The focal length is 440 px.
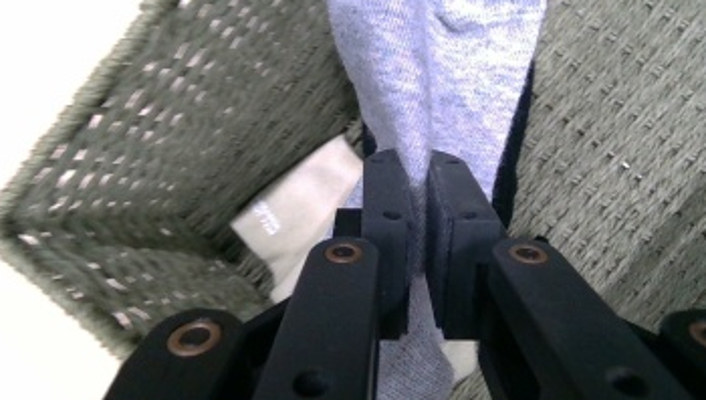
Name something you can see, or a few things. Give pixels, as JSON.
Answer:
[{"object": "grey sock", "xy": [434, 37]}]

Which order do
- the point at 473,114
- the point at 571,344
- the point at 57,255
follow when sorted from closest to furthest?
the point at 571,344, the point at 473,114, the point at 57,255

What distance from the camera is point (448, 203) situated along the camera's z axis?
90 millimetres

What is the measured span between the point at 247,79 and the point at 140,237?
9.0cm

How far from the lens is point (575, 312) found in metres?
0.061

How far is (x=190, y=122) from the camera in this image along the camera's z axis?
20.6cm

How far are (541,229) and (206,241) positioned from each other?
0.619ft

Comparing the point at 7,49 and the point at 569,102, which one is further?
the point at 7,49

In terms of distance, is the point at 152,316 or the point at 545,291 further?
the point at 152,316

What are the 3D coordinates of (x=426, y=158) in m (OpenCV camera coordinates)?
(0.020, -0.011, 0.117)

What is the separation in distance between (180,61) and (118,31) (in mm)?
138

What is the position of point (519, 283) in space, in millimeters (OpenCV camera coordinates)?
(26, 13, 67)

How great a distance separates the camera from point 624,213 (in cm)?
22.6

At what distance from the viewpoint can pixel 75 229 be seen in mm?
182

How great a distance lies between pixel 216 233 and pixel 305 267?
0.201 metres

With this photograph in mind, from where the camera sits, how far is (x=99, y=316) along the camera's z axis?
153mm

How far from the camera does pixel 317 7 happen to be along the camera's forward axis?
223 millimetres

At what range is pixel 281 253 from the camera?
0.236 m
